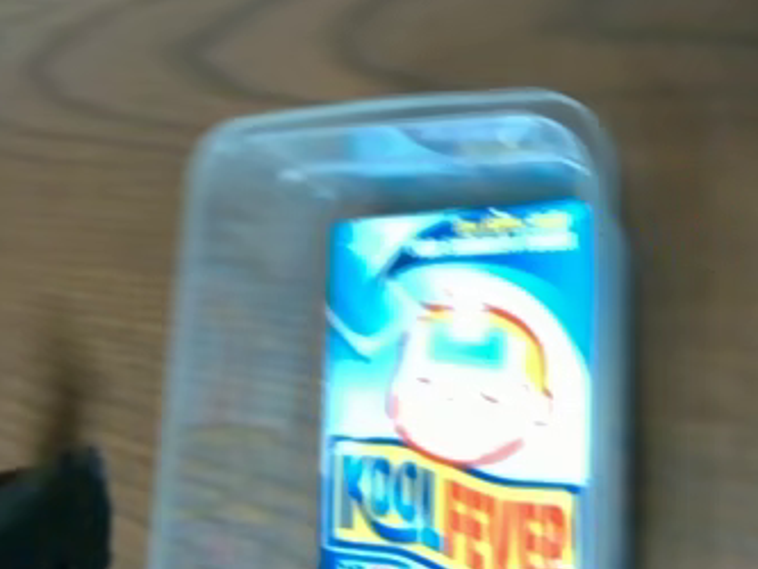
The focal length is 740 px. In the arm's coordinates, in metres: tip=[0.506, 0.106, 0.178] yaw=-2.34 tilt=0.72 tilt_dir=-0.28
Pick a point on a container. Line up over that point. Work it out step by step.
Container: pixel (390, 481)
Where the gripper would land: (648, 433)
Gap right in the image: about -0.085 m
Gap up in the image: about -0.017 m
Image right, in the arm's axes = (cos(yaw), sin(yaw)) = (cos(-2.34), sin(-2.34)) = (-0.696, -0.718)
Image up, in the arm's axes = (-sin(yaw), cos(yaw)) = (0.718, -0.696)
Move = gap right * image right + gap up * image up = -0.085 * (-0.696, -0.718) + (-0.017) * (0.718, -0.696) = (0.047, 0.073) m
Target = tip + move = (0.506, 0.106) + (0.047, 0.073) = (0.553, 0.179) m
Distance to move = sqrt(0.047^2 + 0.073^2) = 0.087 m
Lined up already (within 0.02 m)? 0.087 >= 0.02, so no
